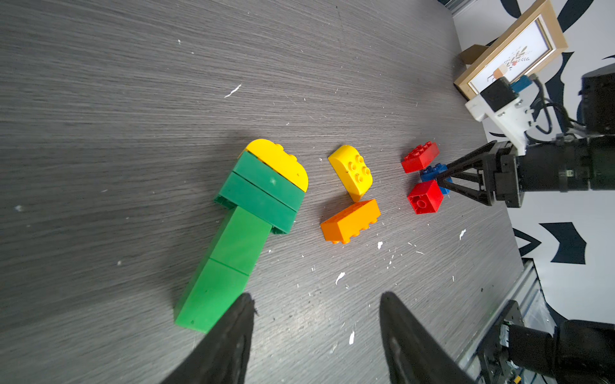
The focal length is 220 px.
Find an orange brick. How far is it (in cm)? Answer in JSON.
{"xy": [342, 227], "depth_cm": 21.2}
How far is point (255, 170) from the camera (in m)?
0.173
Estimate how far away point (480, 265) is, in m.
0.425
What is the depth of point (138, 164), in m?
0.158
